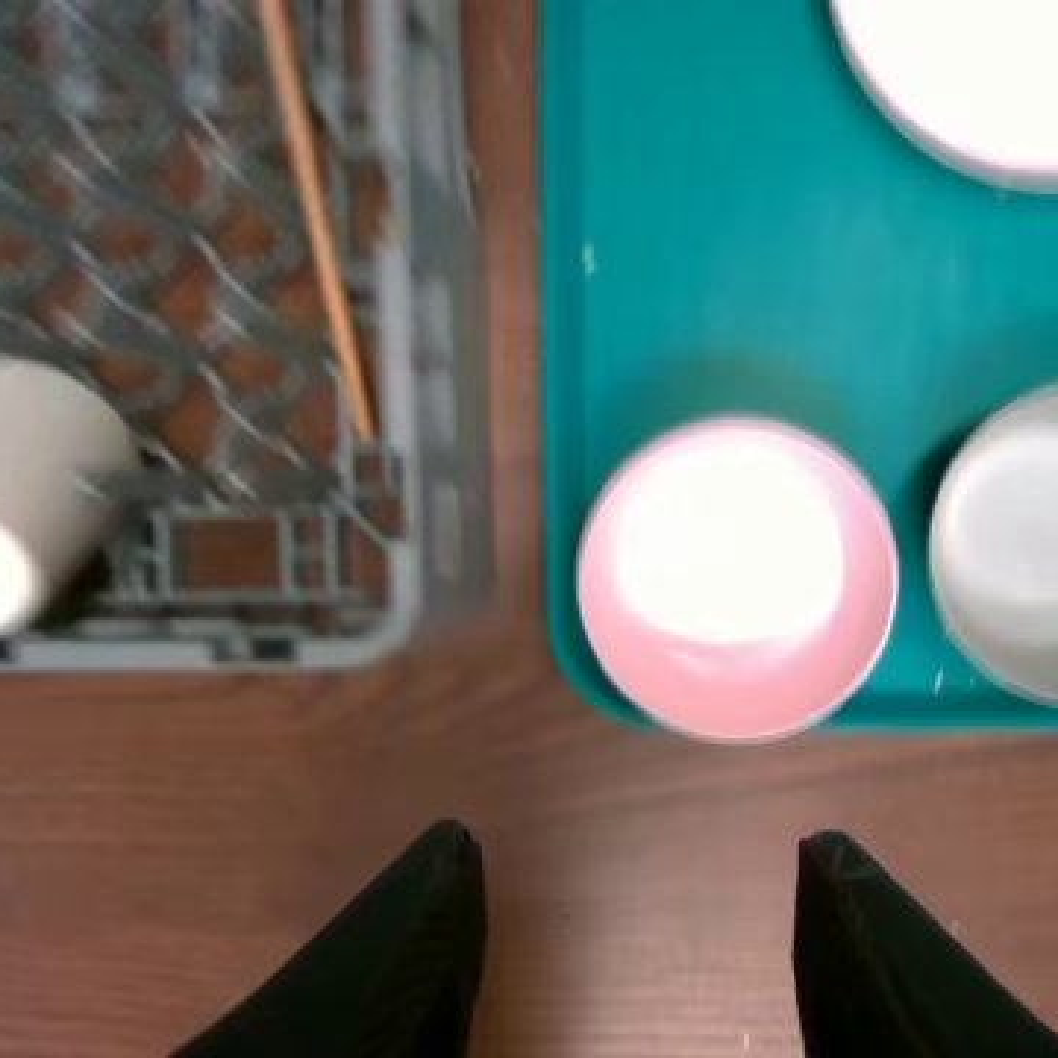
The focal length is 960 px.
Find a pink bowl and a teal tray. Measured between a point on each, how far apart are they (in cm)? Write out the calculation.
Pink bowl: pixel (736, 686), depth ≈ 37.6 cm
Teal tray: pixel (794, 277), depth ≈ 39.7 cm
Gap across the image ≈ 16.8 cm
Depth gap = 39.7 − 37.6 = 2.1 cm
Total distance = √(gap across the image² + depth gap²) = √(16.8² + 2.1²) = 16.9 cm
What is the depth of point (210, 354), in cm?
40.0
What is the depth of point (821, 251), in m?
0.396
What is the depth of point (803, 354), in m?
0.399
